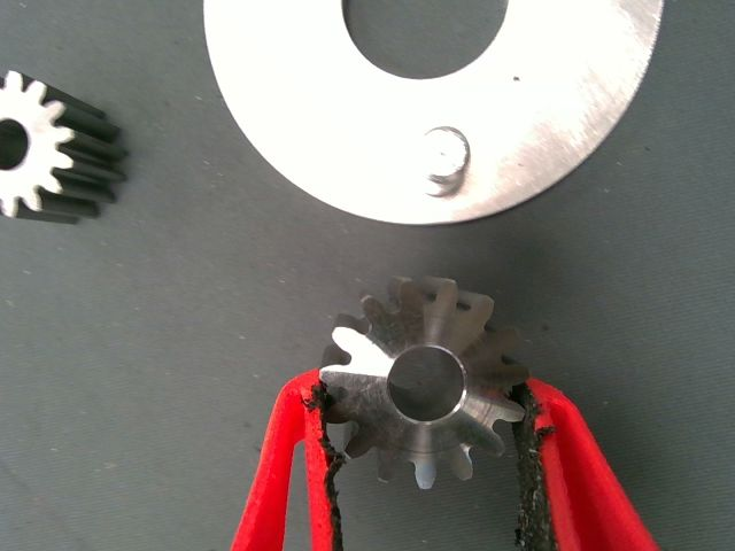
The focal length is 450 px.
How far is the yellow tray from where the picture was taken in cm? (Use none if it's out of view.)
none
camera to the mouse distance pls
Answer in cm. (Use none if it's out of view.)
none
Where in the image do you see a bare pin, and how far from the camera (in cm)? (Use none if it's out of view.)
(446, 154), 11.4 cm
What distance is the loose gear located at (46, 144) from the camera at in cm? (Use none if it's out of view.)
About 12.7 cm
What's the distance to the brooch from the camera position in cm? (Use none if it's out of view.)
none
